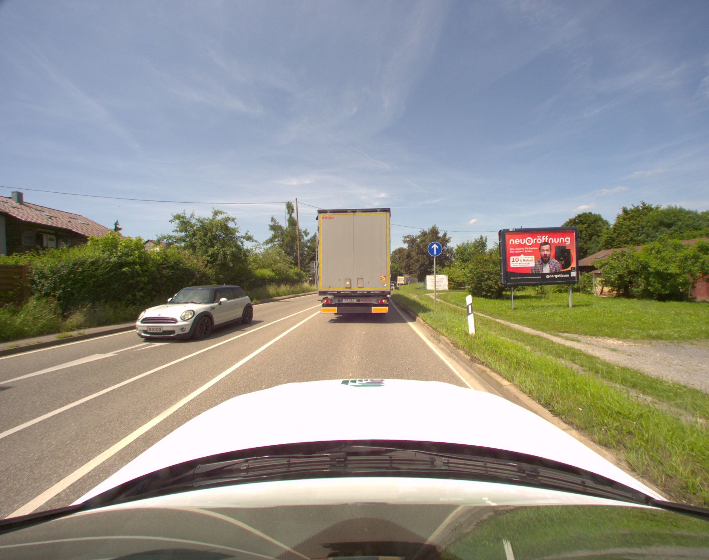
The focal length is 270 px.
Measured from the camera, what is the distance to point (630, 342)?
7.48 metres

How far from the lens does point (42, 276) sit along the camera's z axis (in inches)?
327

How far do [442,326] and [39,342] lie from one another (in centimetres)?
999

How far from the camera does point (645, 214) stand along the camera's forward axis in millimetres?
38823

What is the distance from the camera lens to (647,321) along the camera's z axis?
30.3 ft

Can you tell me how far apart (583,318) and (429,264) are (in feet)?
86.2

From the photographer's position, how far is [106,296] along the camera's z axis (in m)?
9.94

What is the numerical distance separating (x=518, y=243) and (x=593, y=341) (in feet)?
22.1

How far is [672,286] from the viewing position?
45.6 feet

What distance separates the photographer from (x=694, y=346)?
22.5ft

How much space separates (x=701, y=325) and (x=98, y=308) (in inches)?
816

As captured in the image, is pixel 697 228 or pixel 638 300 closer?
pixel 638 300

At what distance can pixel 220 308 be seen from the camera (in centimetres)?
790

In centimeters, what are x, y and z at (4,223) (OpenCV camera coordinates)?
(-2900, -442, 2165)

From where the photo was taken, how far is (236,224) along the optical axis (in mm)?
17770

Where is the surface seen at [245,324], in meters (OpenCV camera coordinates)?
(-4.04, 1.60, 9.41)

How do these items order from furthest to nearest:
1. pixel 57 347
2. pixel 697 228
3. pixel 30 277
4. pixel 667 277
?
pixel 697 228
pixel 667 277
pixel 30 277
pixel 57 347

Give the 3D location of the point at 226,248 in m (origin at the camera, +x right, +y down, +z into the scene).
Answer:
(-8.55, -1.91, 17.07)

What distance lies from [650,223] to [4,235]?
69804 millimetres

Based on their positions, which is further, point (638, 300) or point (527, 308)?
point (638, 300)

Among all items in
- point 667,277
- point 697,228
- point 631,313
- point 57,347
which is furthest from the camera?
point 697,228

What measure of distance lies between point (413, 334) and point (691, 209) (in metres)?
52.1

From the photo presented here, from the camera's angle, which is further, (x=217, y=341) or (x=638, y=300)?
(x=638, y=300)
